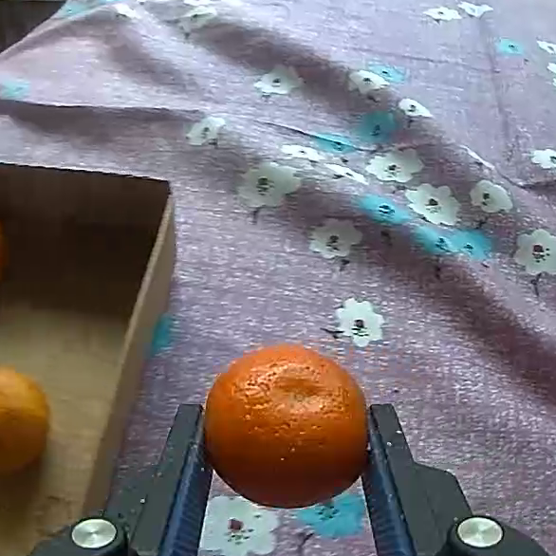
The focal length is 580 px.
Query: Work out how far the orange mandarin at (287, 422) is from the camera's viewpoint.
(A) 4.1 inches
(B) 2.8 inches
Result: (A) 4.1 inches
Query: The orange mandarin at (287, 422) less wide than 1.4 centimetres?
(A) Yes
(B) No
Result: (B) No
